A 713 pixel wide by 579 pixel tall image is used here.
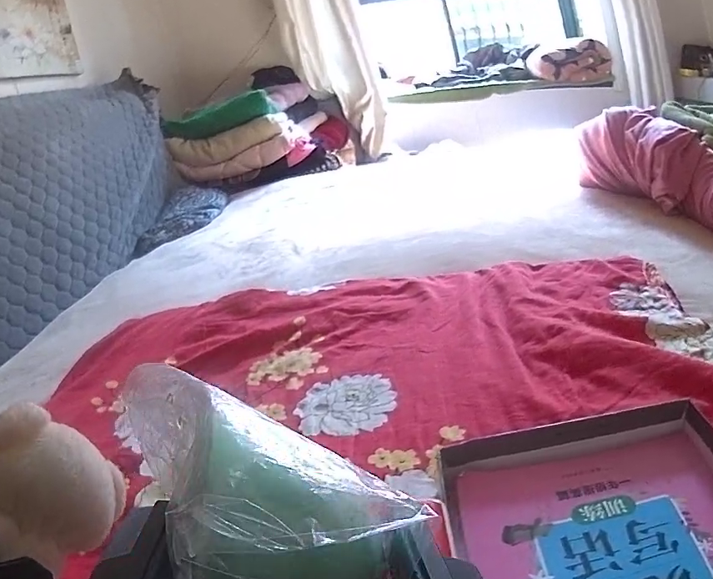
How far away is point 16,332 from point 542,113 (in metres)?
2.819

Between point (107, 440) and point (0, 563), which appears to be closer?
point (0, 563)

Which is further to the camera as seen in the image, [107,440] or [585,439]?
[107,440]

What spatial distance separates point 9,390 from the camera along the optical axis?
2.230 ft

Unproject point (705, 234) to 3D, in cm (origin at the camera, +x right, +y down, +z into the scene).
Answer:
(62.6, -12.6, 77.0)

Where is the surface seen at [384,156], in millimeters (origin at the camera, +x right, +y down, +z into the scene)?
(152, -675, 2553)

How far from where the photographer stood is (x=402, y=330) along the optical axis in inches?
24.93

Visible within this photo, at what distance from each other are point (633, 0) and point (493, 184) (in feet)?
7.067

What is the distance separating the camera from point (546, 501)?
12.98 inches

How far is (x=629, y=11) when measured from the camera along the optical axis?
7.606 ft

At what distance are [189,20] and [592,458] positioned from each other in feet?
9.932

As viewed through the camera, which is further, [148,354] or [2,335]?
[2,335]

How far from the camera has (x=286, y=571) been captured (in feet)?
0.262

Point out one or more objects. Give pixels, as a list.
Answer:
- clear plastic bag (277,519)

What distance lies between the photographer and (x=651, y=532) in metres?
0.281

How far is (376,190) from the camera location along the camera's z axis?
4.622 feet

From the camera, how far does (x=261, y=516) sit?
0.081 metres

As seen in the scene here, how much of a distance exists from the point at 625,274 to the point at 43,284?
44.67 inches
